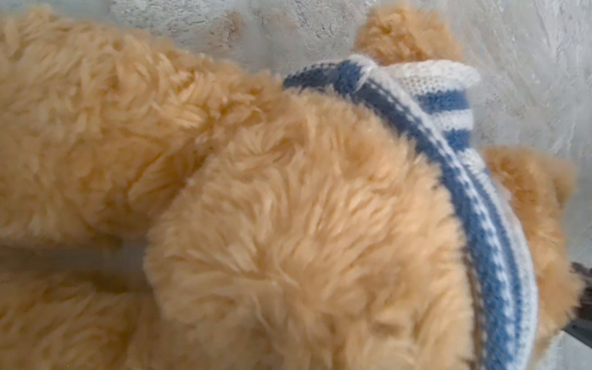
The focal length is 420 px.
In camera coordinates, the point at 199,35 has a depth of 22.1 centimeters.
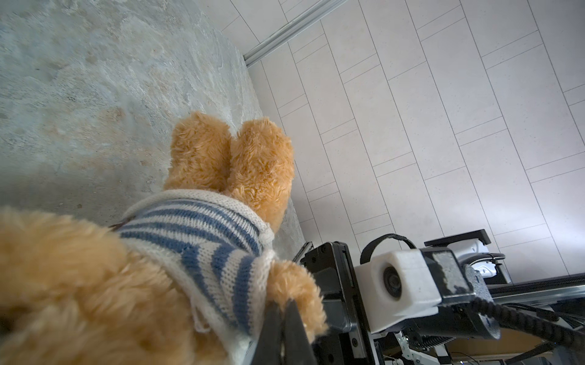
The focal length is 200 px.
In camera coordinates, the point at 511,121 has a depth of 60.6 centimeters.
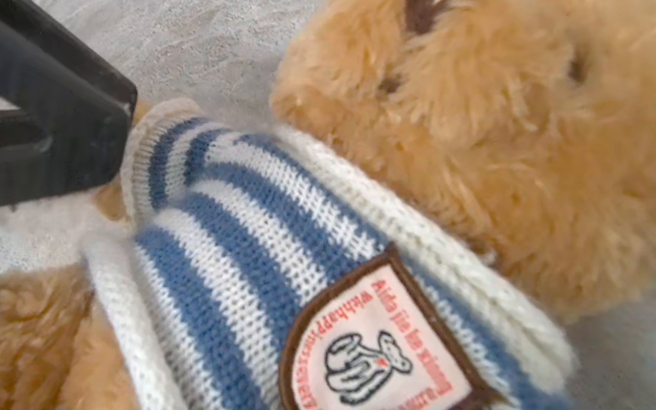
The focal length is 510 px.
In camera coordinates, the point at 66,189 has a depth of 9.6 centimeters.
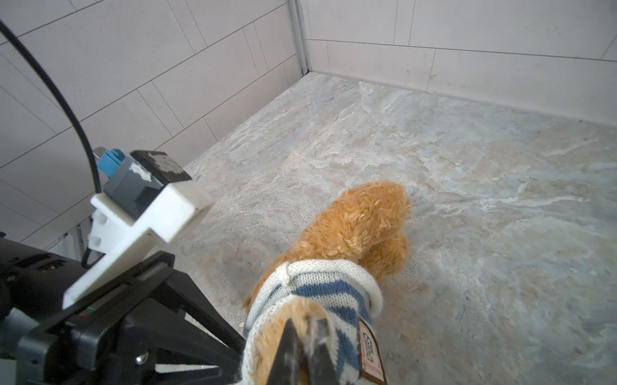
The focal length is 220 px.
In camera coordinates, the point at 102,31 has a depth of 42.3 centimeters.
